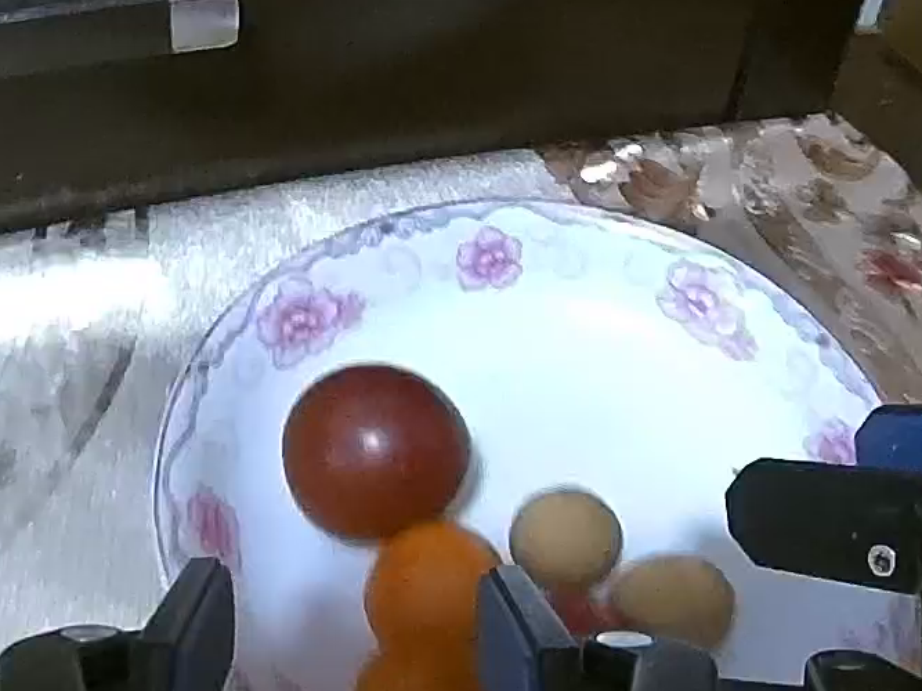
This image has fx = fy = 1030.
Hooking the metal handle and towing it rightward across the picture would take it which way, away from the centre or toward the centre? toward the centre
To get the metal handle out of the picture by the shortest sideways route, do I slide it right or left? left
